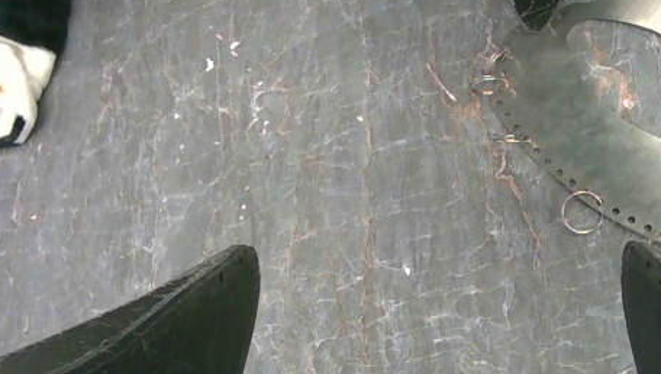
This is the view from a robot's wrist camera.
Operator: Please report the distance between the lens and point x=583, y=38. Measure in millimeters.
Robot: About 347 mm.
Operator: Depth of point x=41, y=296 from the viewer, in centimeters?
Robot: About 53.4 cm.
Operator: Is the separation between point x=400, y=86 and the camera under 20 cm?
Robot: Nope.
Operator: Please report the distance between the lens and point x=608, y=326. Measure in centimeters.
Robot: About 31.1 cm.
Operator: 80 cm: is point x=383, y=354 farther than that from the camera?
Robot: Nope.
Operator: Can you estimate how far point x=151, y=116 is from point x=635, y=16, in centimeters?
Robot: About 35.8 cm.
